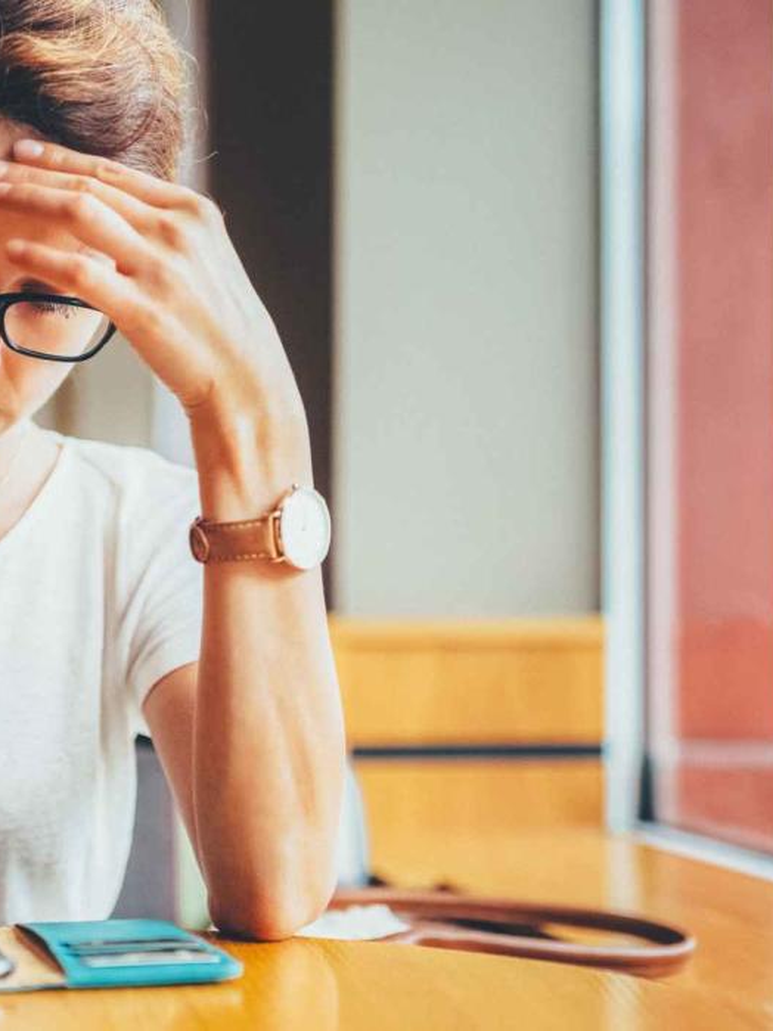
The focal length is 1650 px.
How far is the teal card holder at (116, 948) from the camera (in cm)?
82.1
